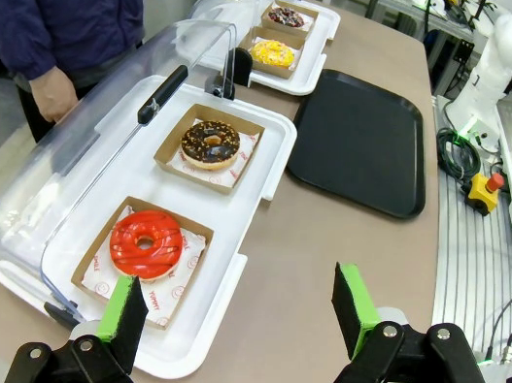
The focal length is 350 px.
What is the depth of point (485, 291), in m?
0.583
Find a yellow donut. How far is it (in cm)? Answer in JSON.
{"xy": [269, 51], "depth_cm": 71.3}
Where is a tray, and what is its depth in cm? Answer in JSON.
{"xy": [358, 152], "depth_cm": 60.5}
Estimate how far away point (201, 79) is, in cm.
62.7
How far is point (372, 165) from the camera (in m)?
0.589
